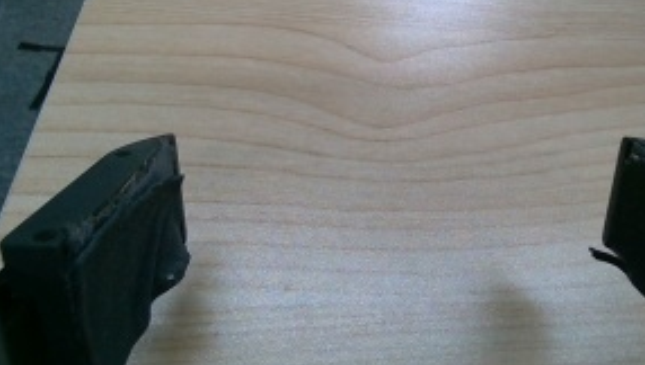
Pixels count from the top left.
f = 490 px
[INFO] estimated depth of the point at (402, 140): 13.1 cm.
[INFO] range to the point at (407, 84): 14.1 cm.
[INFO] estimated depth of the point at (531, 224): 12.0 cm.
